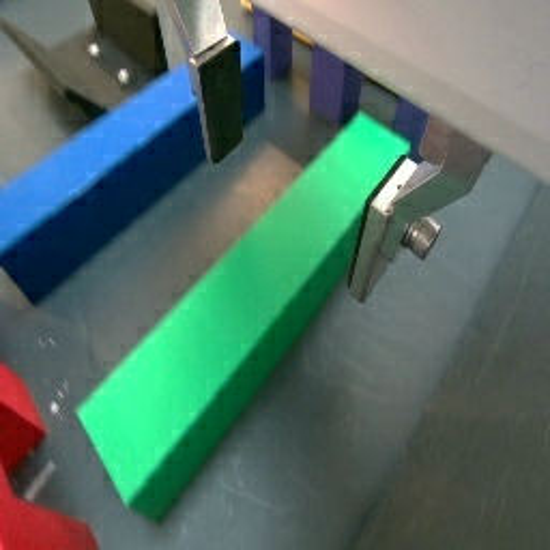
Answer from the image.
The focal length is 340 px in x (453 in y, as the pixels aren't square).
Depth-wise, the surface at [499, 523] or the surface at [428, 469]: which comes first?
the surface at [499, 523]

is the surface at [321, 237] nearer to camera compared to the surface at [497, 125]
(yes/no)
no

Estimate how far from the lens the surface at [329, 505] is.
5.8 inches

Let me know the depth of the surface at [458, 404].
5.8 inches

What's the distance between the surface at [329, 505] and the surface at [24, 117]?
12.7 inches

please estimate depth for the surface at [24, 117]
11.1 inches

